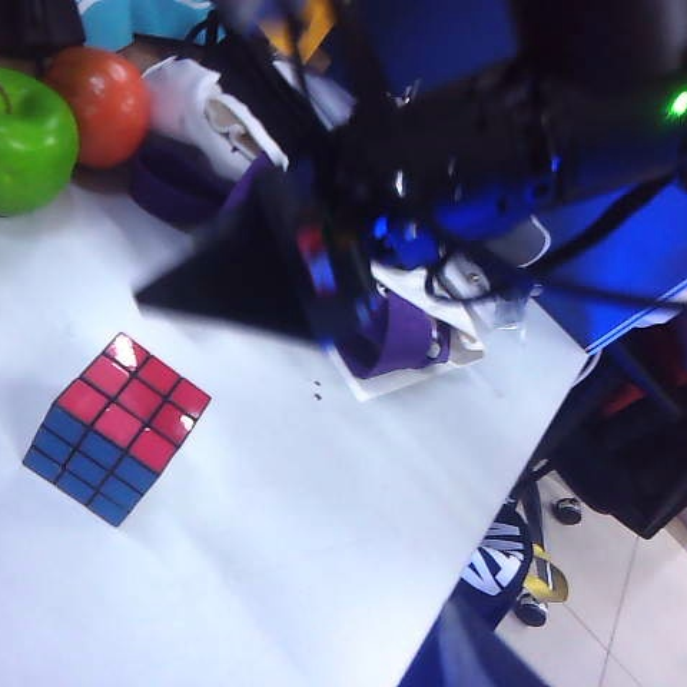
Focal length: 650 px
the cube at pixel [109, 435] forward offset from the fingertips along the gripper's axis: 156 mm.
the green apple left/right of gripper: Left.
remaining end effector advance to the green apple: 295 mm.
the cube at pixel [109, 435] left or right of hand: Left.
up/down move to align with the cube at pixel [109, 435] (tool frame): Down by 87 mm.
